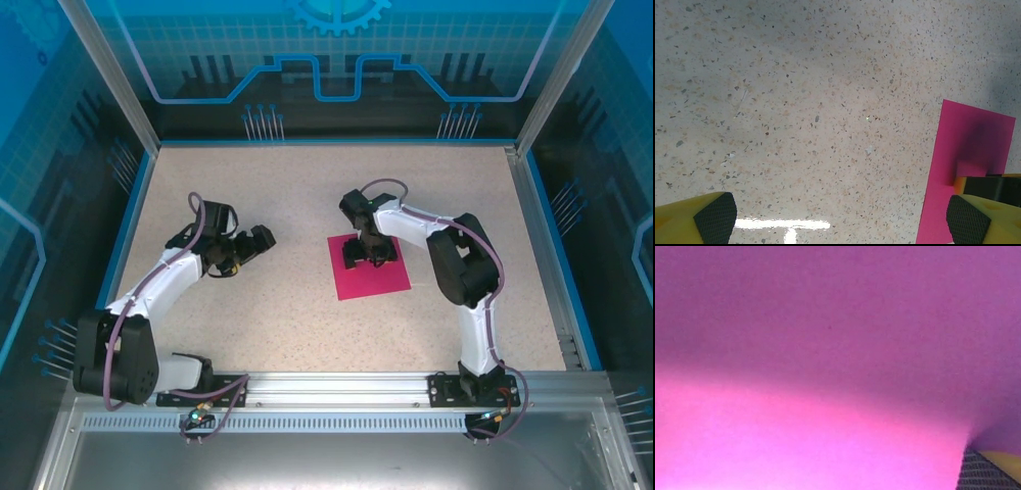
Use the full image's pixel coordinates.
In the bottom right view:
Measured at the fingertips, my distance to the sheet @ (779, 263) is 1.8 inches.
